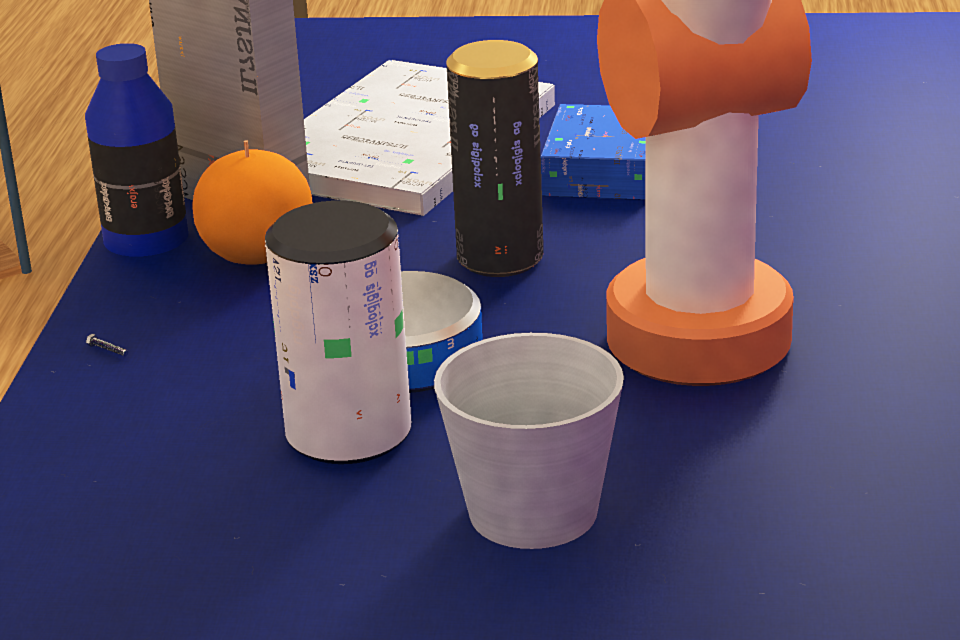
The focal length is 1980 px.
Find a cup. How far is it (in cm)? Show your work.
Position in the image: (530, 463)
Endpoints: (496, 542), (538, 333)
Apparent size = sqrt((538 - 496)^2 + (542 - 333)^2) = 213 px
Actual size ≈ 10.5 cm
Depth = focal length * actual size / apparent size = 1980 * 10.5 / 213 = 97.6 cm
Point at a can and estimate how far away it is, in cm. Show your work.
Position in the image: (496, 157)
Endpoints: (491, 40), (500, 276)
Apparent size = sqrt((500 - 491)^2 + (276 - 40)^2) = 236 px
Actual size ≈ 14.0 cm
Depth = focal length * actual size / apparent size = 1980 * 14.0 / 236 = 117.5 cm
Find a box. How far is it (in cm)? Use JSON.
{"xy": [592, 156], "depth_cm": 127.1}
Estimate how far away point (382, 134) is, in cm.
134.9
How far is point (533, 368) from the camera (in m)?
0.976
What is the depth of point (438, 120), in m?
1.367
